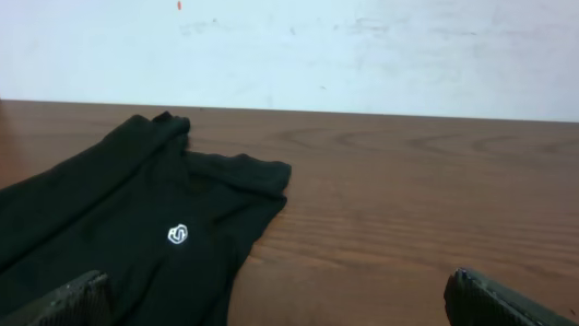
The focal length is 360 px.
camera to pixel (366, 300) distance pls
(Unit: mm) Leave out the unit.
292

Which is farther from the spot the photo was taken from, pixel (305, 257) or pixel (73, 105)?
pixel (73, 105)

Which is closest to the camera between pixel (307, 16) and pixel (335, 241)?
pixel (335, 241)

